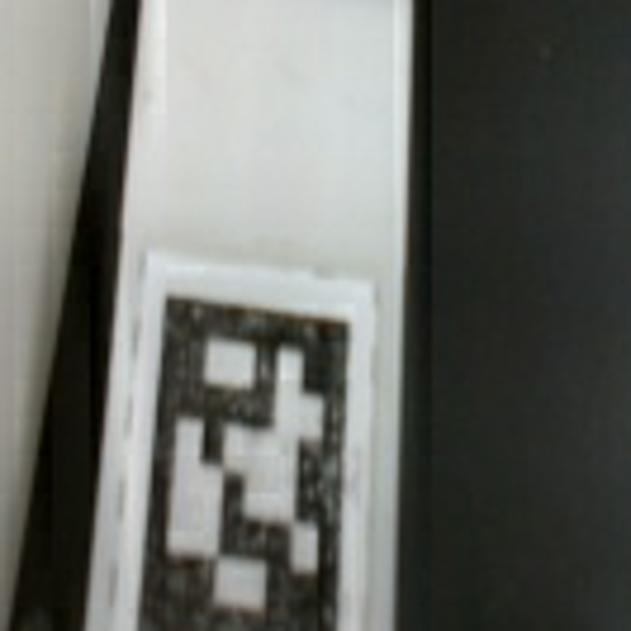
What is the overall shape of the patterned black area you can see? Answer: A slightly tilted rectangle
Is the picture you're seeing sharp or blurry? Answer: The picture is blurry, with soft edges and little fine detail.
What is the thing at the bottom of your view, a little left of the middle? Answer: It is a printed black-and-white marker with a blocky pattern, like a fiducial tag.
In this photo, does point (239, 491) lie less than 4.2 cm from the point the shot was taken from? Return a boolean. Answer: False
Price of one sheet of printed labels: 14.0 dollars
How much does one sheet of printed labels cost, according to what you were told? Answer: One sheet of printed labels costs 14.0 dollars.
